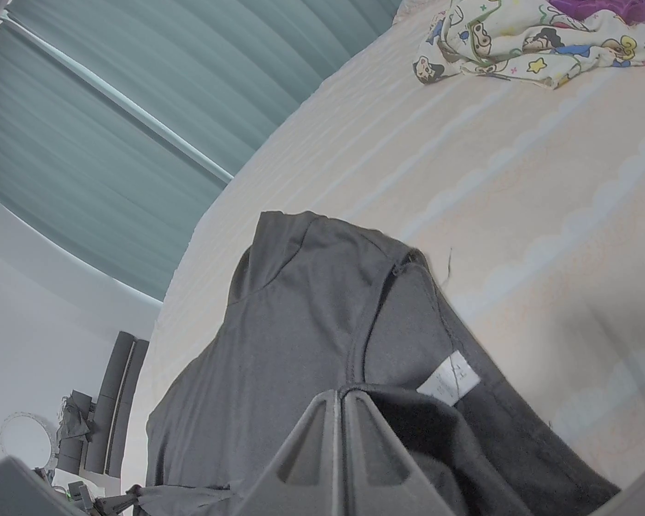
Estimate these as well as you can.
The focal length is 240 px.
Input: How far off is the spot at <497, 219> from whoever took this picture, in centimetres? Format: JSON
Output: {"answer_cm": 13}
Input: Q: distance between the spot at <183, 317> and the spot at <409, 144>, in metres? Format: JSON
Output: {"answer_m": 0.61}
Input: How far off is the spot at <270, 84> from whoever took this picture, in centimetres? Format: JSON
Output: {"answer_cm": 120}
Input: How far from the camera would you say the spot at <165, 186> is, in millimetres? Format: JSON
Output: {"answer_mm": 1491}
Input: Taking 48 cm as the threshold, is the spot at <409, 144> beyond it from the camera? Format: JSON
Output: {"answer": false}
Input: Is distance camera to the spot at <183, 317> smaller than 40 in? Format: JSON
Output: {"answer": true}
